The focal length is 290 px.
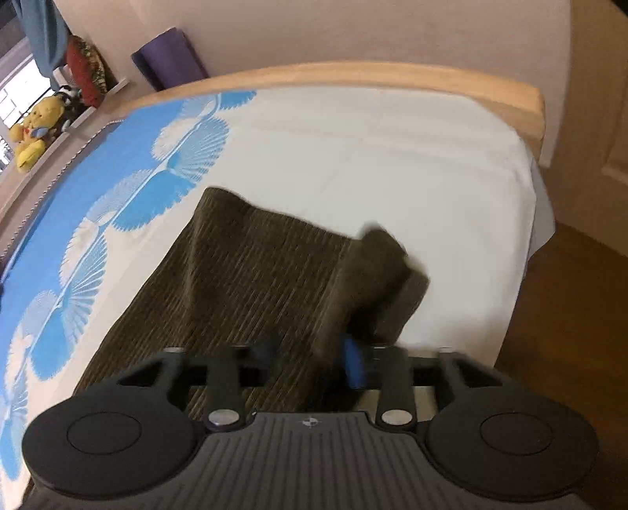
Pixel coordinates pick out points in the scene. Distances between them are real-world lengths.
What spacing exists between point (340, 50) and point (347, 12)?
0.143 meters

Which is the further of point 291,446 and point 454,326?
point 454,326

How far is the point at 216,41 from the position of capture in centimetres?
92.9

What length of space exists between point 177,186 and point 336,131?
25.2cm

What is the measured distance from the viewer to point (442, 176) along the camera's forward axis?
0.871ft

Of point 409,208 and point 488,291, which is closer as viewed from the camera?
point 488,291

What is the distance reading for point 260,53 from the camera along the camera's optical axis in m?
0.900

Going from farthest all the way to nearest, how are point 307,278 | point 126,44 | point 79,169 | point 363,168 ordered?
point 126,44, point 79,169, point 363,168, point 307,278

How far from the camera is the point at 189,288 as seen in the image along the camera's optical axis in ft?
0.895

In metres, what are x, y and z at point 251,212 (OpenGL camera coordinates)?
(-0.067, 0.058, -0.308)

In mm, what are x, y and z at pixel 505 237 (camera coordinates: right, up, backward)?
(162, 24, -211)

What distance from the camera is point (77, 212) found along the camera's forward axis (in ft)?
1.833

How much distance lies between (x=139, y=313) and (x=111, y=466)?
0.915ft

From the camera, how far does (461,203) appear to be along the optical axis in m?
0.242

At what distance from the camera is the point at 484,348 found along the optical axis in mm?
175

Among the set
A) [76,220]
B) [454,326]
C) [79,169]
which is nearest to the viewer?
[454,326]

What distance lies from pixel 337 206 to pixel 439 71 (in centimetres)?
26.0

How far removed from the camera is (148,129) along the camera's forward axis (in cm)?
66.1

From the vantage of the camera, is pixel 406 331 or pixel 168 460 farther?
pixel 406 331

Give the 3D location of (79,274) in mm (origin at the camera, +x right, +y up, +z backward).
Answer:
(-408, -15, -396)

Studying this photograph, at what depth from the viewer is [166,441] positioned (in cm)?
4.7

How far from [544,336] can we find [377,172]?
56.5cm

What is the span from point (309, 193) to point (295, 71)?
0.295 meters
